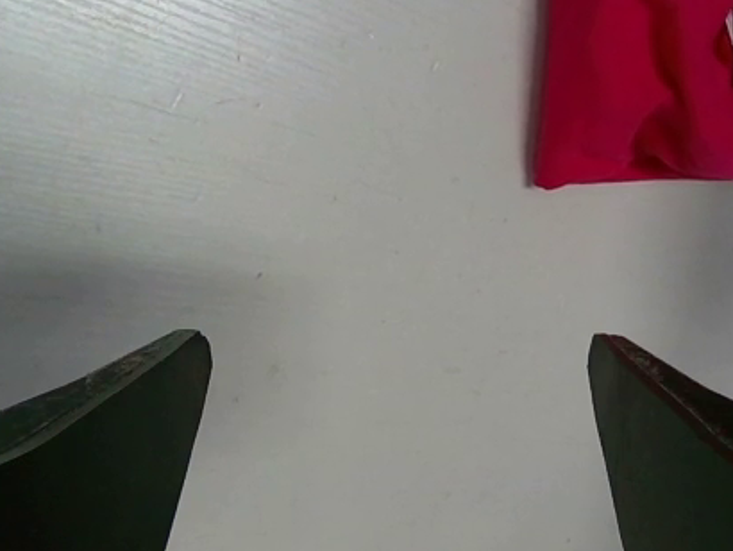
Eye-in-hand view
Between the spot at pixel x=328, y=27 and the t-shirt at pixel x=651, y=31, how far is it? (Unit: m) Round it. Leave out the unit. 0.15
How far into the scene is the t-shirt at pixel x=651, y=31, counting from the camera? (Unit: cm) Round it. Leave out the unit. 31
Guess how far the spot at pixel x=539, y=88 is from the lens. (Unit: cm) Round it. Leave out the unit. 34
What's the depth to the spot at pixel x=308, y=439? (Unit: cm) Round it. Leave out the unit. 33
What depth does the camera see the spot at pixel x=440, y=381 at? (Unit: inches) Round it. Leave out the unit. 14
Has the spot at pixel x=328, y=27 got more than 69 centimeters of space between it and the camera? No
